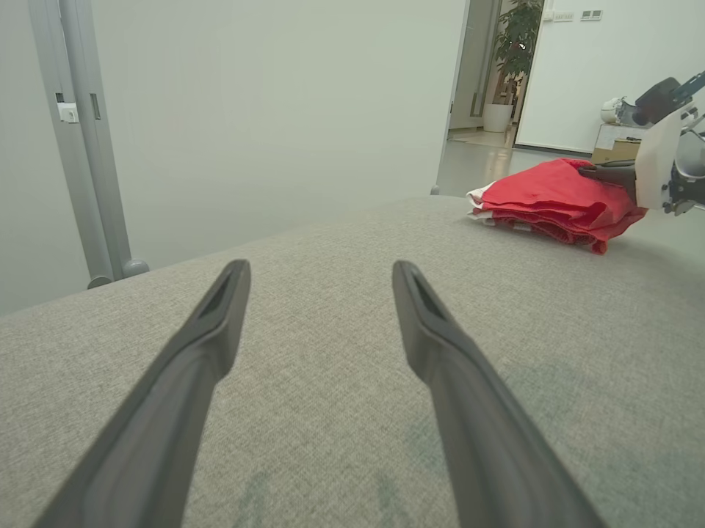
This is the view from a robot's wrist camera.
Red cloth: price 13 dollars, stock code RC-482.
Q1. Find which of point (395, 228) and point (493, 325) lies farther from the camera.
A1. Point (395, 228)

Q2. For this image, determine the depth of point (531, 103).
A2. 363.6 cm

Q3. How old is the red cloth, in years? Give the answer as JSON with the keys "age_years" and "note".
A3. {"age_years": null, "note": "The photo can't show the age of the cloth."}

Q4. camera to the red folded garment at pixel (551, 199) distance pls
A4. 40.9 cm

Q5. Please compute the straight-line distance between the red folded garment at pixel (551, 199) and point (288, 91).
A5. 51.4 cm

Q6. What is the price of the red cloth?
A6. The red cloth costs 13 dollars.

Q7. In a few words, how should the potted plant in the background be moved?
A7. Lift by the pot, keeping it upright.

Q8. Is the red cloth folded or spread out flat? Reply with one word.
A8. Folded

